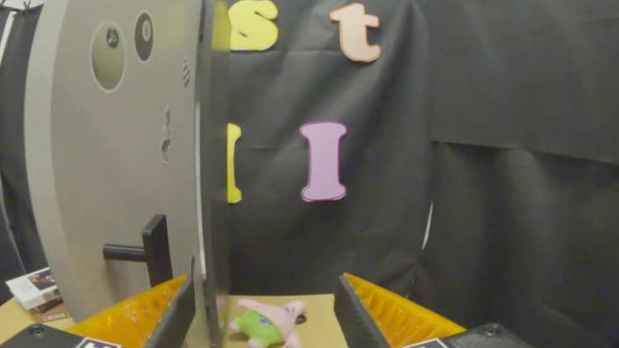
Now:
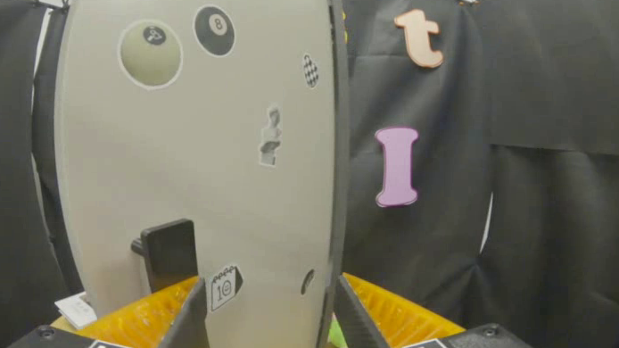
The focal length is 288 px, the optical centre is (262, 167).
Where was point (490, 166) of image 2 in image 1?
[431, 163]
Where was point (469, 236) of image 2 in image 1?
[409, 235]
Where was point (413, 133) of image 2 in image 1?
[341, 128]
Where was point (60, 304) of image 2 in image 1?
[10, 284]
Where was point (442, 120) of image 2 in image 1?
[378, 115]
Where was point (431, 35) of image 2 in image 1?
[369, 29]
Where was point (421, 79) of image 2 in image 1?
[354, 74]
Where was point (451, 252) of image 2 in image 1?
[389, 251]
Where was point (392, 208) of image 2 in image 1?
[319, 203]
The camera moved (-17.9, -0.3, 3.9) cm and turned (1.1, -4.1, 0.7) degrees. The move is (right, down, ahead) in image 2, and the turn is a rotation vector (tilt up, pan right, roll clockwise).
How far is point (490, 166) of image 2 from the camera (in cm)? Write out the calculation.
In image 1: (431, 163)
Lens distortion: too large to triangulate
Depth ≈ 82.3 cm
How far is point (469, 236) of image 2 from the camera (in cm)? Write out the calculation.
In image 1: (409, 235)
Lens distortion: too large to triangulate
Depth ≈ 86.2 cm
